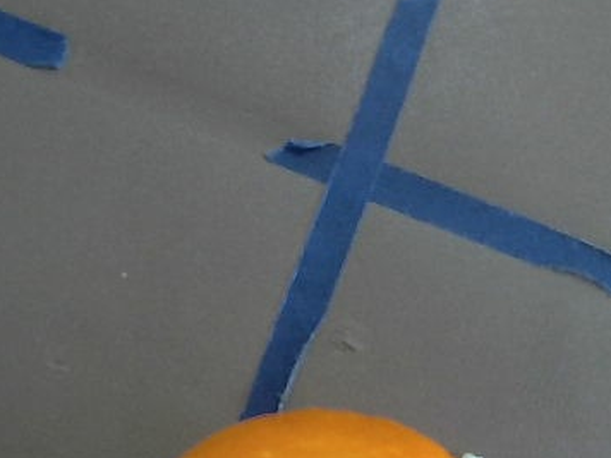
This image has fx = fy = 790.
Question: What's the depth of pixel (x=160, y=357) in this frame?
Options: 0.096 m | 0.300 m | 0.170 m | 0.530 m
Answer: 0.170 m

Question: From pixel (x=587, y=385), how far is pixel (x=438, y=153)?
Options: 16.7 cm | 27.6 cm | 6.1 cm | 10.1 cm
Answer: 6.1 cm

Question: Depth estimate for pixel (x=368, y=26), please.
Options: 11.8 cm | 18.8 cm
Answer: 18.8 cm

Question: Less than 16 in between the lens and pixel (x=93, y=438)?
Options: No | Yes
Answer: Yes

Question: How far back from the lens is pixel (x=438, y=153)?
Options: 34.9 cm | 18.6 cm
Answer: 18.6 cm

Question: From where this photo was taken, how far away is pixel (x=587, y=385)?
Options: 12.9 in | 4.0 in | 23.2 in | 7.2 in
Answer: 7.2 in

